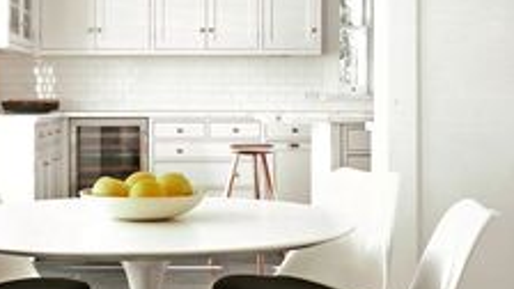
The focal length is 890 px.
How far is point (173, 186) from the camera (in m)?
2.311
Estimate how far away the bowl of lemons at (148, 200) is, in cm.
229.3
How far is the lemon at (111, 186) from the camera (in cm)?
235.8
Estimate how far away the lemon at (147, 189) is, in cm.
229.7
